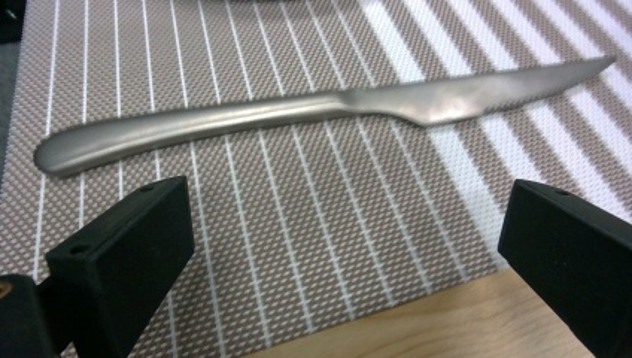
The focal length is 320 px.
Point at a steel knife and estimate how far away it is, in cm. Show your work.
Position in the image: (321, 112)
Endpoints: (35, 155), (596, 76)
Size in the image = √((596 − 35)² + (155 − 76)²) = 567 px
Actual size ≈ 22.7 cm
Depth = focal length × actual size / size in the image = 320 × 22.7 / 567 = 12.8 cm
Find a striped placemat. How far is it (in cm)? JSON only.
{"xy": [298, 224], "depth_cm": 10.8}
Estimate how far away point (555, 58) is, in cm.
14.8
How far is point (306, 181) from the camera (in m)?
0.115
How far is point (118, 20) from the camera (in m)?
0.146
